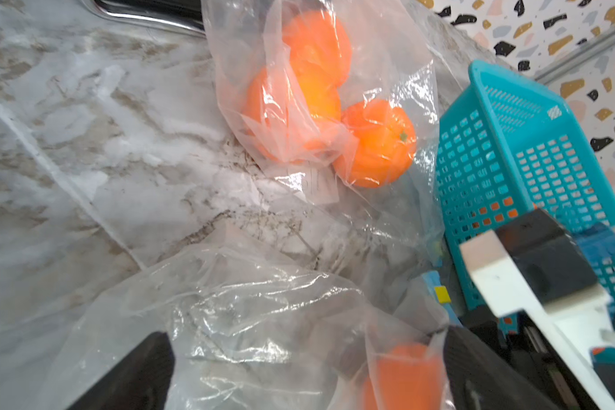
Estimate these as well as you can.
In order to align with the orange seen at <380, 124>, should the arm translate left or right? Answer: Right.
Up or down, in the image from the gripper's camera, to point the fingers at the orange seen at <380, 124>? Answer: Up.
